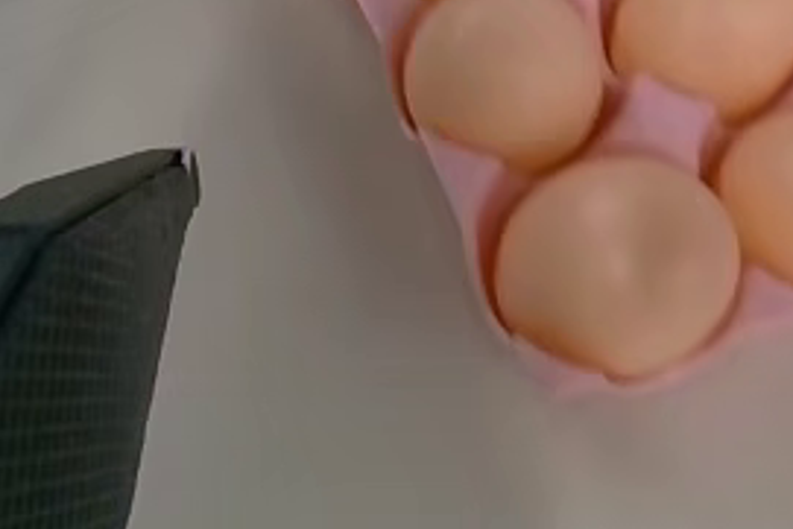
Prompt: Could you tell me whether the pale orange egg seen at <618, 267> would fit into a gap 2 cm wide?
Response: No.

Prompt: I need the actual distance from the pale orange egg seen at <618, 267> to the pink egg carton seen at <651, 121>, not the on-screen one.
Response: Approx. 3.9 cm.

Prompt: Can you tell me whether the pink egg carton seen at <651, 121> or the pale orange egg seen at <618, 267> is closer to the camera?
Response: The pale orange egg.

